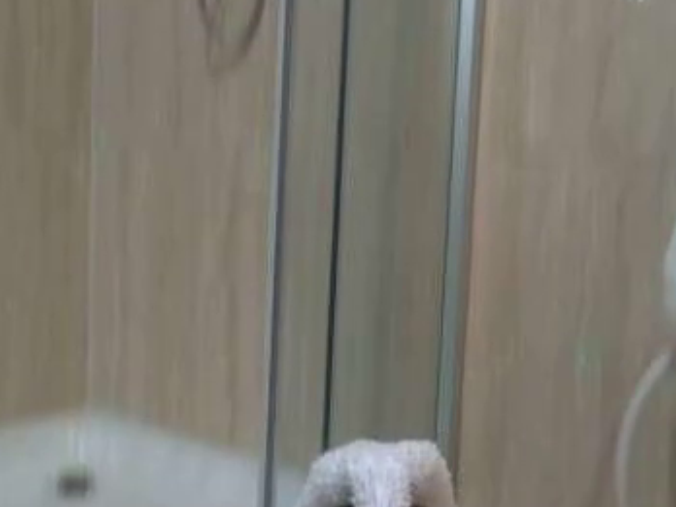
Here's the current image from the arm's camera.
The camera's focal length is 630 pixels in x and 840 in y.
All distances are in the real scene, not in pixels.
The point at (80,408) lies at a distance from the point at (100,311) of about 6.4 inches.
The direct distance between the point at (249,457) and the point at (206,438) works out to 4.1 inches.
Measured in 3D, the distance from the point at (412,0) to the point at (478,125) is 7.6 inches.
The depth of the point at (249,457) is 46.0 inches.
